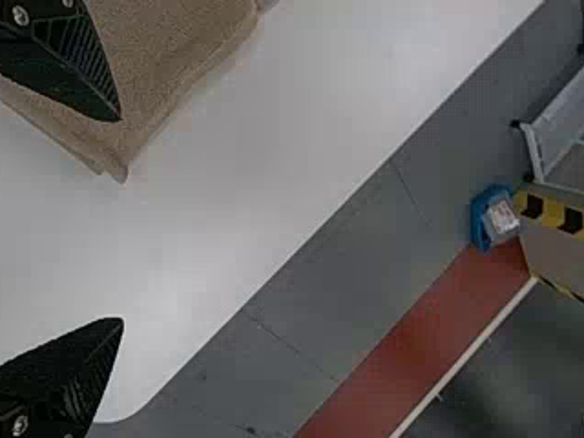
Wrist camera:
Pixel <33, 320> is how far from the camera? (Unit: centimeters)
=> 31.8 cm, roughly.
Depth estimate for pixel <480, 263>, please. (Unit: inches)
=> 89.8 in from the camera.
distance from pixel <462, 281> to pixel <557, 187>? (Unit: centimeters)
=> Around 67.9 cm.
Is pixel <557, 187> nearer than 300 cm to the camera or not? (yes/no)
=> Yes.
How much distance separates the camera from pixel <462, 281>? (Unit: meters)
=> The depth is 2.257 m.
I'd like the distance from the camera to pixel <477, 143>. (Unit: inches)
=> Somewhere near 72.2 in.
